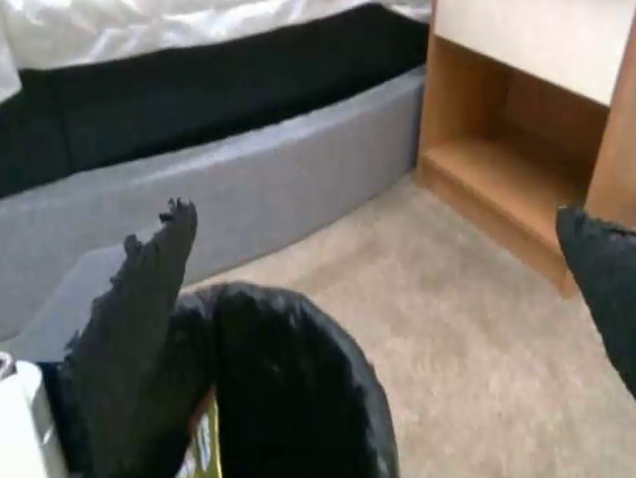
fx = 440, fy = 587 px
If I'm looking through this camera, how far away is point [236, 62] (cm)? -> 73.3 centimeters
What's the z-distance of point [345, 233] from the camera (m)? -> 0.910 meters
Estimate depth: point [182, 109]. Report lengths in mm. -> 717 millimeters
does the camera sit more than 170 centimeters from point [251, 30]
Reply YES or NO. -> NO
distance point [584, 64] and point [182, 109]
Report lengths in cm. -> 63.7 centimeters
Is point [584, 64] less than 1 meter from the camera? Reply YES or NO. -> YES
